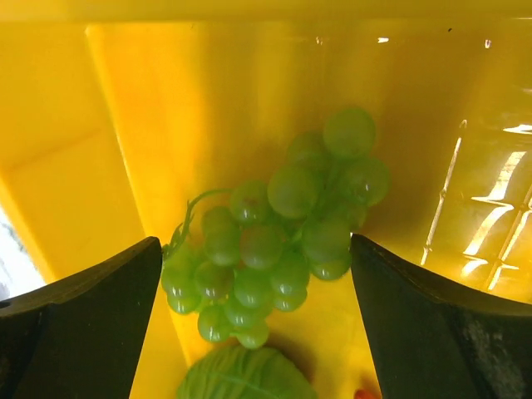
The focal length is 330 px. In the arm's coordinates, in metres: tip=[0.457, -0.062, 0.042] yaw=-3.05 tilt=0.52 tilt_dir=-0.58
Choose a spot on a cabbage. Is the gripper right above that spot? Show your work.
Cabbage: pixel (233, 371)
Spot straight below the gripper: (254, 244)
Error right in the image ≈ -0.013 m
Error up in the image ≈ -0.093 m
Image right, in the arm's axes = (cos(yaw), sin(yaw)) = (cos(-3.05), sin(-3.05)) = (-0.996, -0.091)
Image up, in the arm's axes = (-sin(yaw), cos(yaw)) = (0.091, -0.996)
Move = error right * image right + error up * image up = -0.013 * (-0.996, -0.091) + (-0.093) * (0.091, -0.996) = (0.004, 0.094) m
New position = tip + move = (0.457, -0.062) + (0.004, 0.094) = (0.461, 0.032) m
Distance to move = sqrt(0.004^2 + 0.094^2) = 0.094 m
Lined up (within 0.02 m)? 0.094 >= 0.02, so no
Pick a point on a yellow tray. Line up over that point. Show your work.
Yellow tray: pixel (128, 120)
Spot straight below the gripper: (254, 244)
Error right in the image ≈ -0.076 m
Error up in the image ≈ 0.045 m
Image right, in the arm's axes = (cos(yaw), sin(yaw)) = (cos(-3.05), sin(-3.05)) = (-0.996, -0.091)
Image up, in the arm's axes = (-sin(yaw), cos(yaw)) = (0.091, -0.996)
Move = error right * image right + error up * image up = -0.076 * (-0.996, -0.091) + 0.045 * (0.091, -0.996) = (0.080, -0.038) m
New position = tip + move = (0.457, -0.062) + (0.080, -0.038) = (0.537, -0.100) m
Distance to move = sqrt(0.080^2 + (-0.038)^2) = 0.089 m
Lined up already (within 0.02 m)? 0.089 >= 0.02, so no
